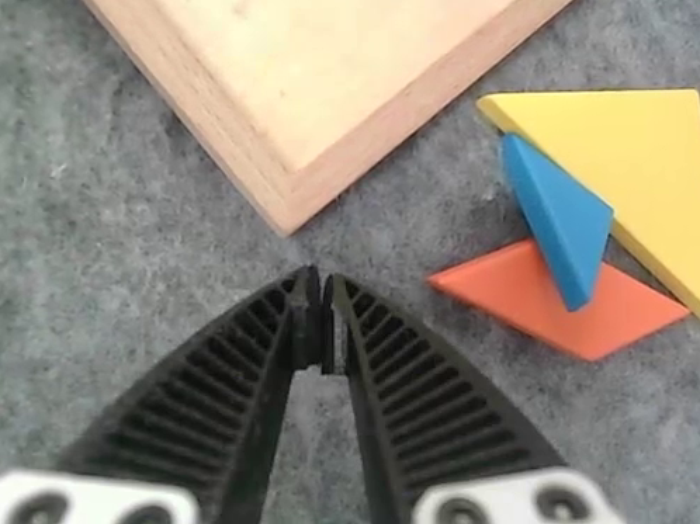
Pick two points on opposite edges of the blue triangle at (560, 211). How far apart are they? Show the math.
Real size ~ 1.9 cm
Opposite edges: (529, 226), (596, 195)
Apparent size = sqrt((596 - 529)**2 + (226 - 195)**2) = 74 px
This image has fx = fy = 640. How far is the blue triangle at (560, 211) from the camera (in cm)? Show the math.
Depth = focal length * real size / apparent size = 640 * 1.9 / 74 = 16.4 cm
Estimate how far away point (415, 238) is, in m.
0.162
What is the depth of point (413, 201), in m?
0.164
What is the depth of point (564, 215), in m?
0.158
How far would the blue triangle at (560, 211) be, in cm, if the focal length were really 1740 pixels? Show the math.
Depth = focal length * real size / apparent size = 1740 * 1.9 / 74 = 44.7 cm
